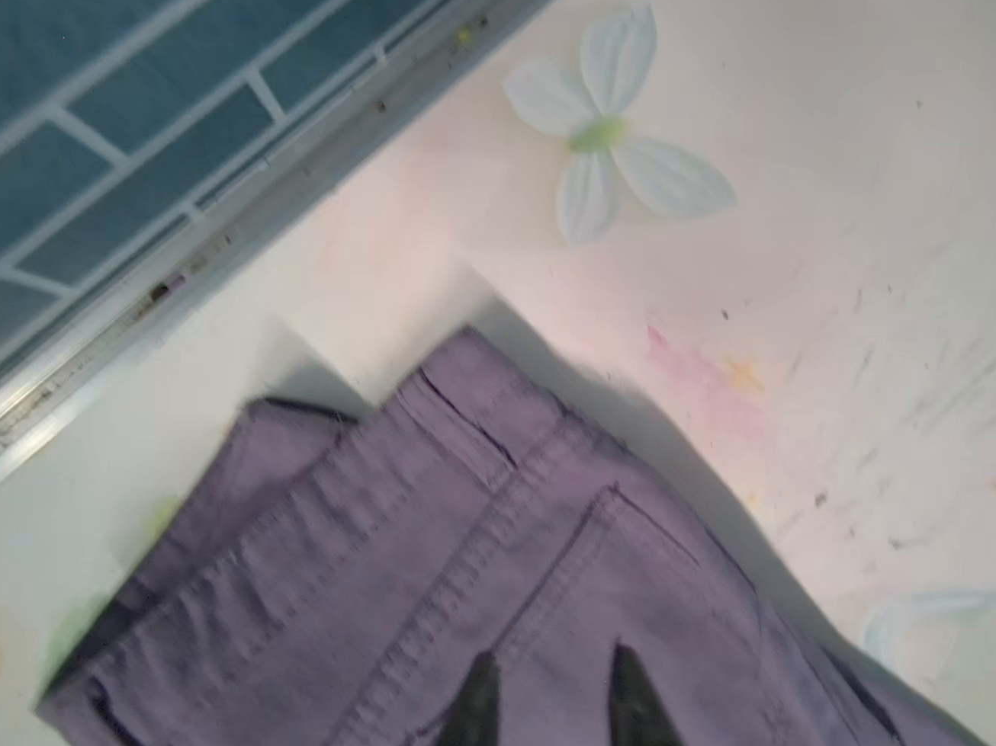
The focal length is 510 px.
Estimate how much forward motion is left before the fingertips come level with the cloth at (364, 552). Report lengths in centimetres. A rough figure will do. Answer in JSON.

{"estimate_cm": 8}

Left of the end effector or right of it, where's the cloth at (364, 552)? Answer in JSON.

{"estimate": "left"}

